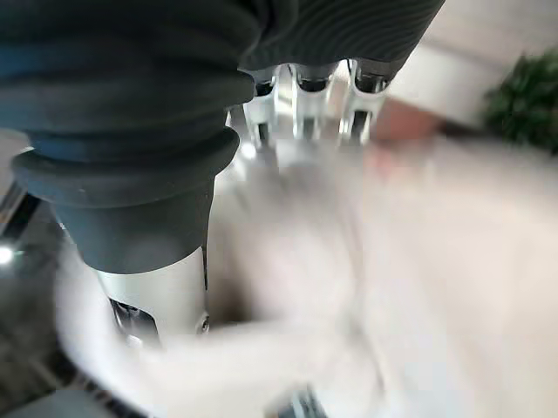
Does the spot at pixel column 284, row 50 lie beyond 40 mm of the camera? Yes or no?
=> yes
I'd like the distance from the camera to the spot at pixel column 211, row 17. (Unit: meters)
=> 0.048 m
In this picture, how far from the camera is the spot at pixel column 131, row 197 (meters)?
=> 0.061 m
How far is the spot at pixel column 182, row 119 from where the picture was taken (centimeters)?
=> 5.5 cm
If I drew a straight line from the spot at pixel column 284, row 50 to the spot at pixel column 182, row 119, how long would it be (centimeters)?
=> 4.8 cm
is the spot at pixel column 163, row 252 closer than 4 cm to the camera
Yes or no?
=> no
